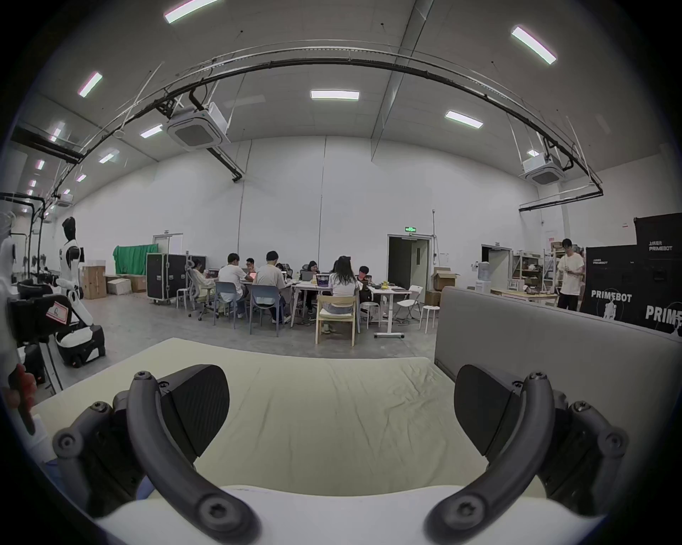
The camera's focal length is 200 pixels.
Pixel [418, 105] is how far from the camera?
4.0 metres
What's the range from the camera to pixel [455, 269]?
6.3 metres
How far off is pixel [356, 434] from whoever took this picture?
0.6 metres
